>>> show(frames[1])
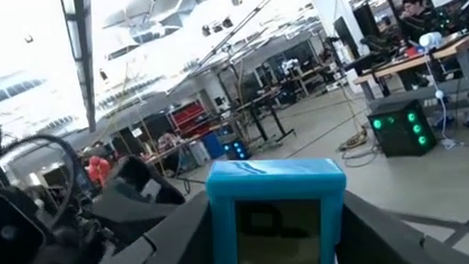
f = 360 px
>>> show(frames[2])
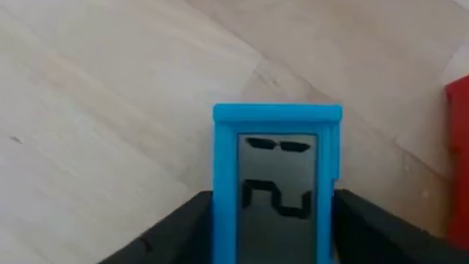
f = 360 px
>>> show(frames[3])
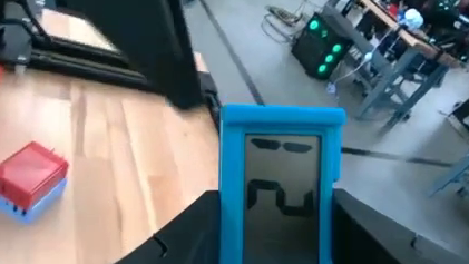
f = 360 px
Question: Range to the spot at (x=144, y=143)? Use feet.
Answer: It's 2 ft away.

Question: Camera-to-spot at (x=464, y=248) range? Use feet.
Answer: About 8 ft from the camera.

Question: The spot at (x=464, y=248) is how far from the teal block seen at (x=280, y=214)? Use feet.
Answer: Best guess: 10 ft.

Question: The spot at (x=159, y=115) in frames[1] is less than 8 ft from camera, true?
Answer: No

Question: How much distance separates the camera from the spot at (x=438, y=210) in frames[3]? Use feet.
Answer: About 9 ft.

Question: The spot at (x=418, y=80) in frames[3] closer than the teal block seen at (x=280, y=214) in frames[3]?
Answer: No

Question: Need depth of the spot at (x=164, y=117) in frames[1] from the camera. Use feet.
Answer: Roughly 18 ft from the viewpoint.

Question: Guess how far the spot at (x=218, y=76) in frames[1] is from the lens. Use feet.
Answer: Approximately 19 ft.

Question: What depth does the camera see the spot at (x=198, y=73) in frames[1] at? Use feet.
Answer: About 18 ft.

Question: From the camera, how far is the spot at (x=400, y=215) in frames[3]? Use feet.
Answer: 8 ft from the camera.

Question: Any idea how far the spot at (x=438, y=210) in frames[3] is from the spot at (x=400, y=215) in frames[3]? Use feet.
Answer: Approximately 2 ft.

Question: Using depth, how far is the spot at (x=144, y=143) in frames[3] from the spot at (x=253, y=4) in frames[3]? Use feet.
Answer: I get 13 ft.

